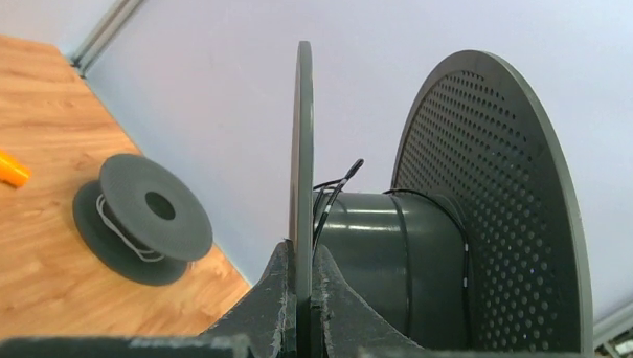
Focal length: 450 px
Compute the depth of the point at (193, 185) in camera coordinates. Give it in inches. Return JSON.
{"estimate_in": 36.6}
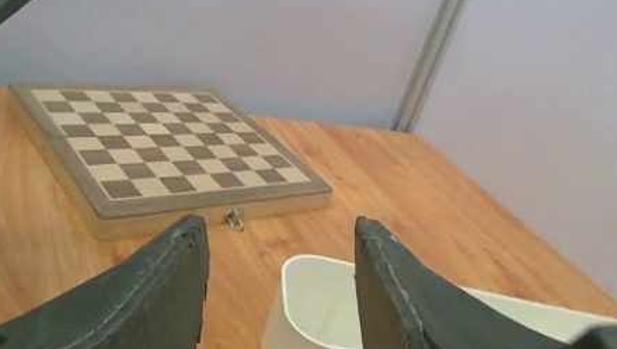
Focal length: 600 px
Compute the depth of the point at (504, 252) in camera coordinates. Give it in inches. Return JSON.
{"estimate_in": 30.3}
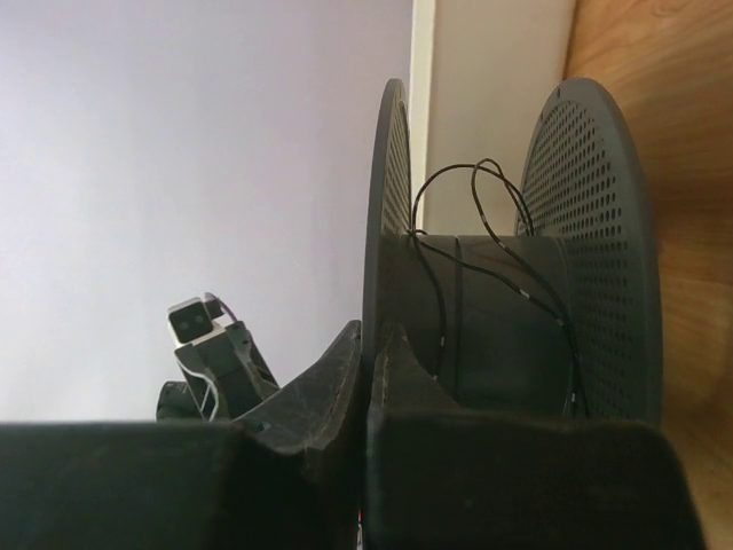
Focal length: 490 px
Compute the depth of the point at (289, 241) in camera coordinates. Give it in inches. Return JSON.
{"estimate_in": 36.3}
